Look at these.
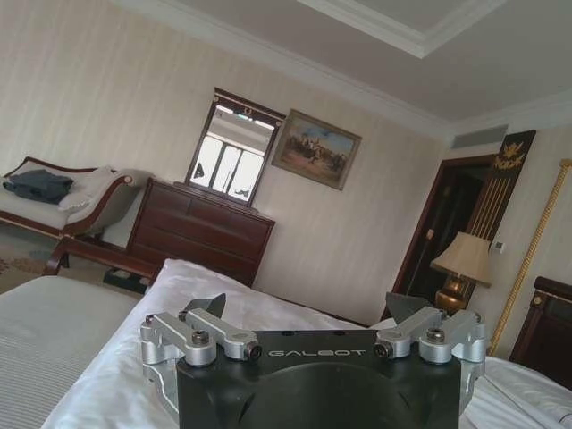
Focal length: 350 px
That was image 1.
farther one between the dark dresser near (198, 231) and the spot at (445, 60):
the dark dresser near (198, 231)
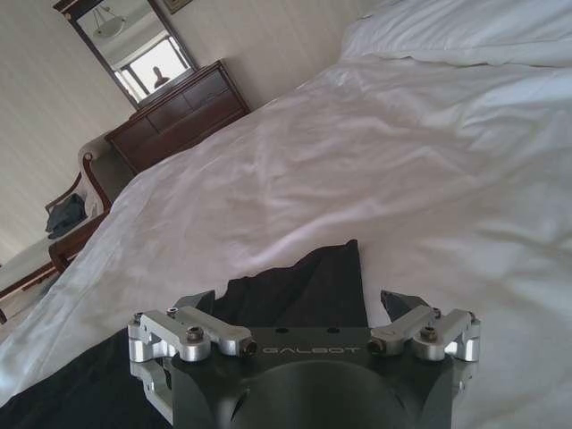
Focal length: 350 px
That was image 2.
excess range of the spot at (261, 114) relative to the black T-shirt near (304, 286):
0.94 m
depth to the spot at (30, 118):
3.21 m
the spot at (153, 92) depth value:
3.18 m
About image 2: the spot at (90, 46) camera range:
2.97 m
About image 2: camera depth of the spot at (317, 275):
0.37 m
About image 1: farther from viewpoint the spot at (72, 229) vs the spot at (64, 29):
the spot at (64, 29)
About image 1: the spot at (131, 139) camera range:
3.37 m
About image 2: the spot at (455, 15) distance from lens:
0.68 m
